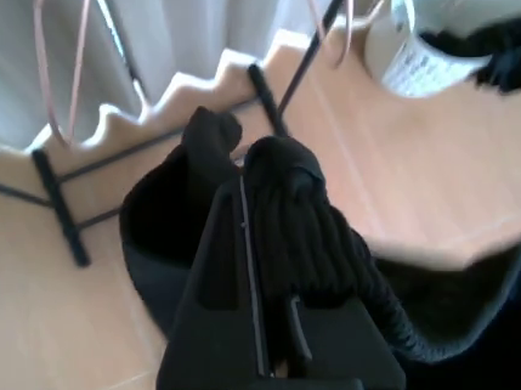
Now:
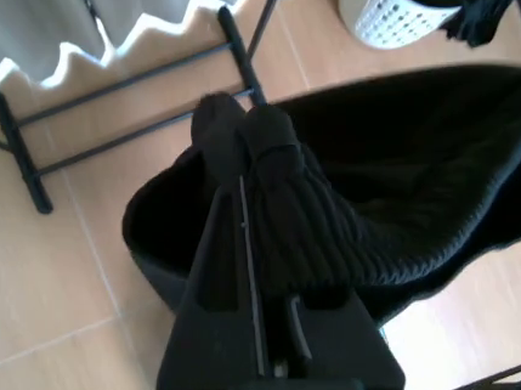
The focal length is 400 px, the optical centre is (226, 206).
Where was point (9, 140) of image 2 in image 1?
[50, 196]
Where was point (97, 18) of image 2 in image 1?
[135, 80]
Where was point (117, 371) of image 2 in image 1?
out of view
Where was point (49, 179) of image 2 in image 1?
[87, 233]
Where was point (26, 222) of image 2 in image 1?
[64, 276]
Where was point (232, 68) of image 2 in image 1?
[263, 120]
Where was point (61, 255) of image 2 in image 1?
[98, 308]
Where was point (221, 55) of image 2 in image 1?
[252, 108]
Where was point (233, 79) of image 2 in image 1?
[265, 131]
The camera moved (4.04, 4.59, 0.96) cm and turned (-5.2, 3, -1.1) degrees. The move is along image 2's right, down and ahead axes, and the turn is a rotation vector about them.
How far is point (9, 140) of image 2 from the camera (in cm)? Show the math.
Same point in image 1: (50, 196)
Lens distortion: small
With the camera's turn undone = (50, 196) rotated by (5.2, -3, 1.1) degrees = (24, 155)
Disparity in x = 24 - 9 = 15 px
Pixels from centre = 24 - 226 = -202 px
Depth = (focal length * move right - pixels from centre * move ahead) / disparity = (400 * 4.04 - (-202) * 0.96) / 15 = (1616 - (-193.92)) / 15 = 1809.92 / 15 = 120.7 cm
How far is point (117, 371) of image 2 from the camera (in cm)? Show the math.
Same point in image 1: out of view, so can't triangulate
Depth by eye ~ 123.2 cm
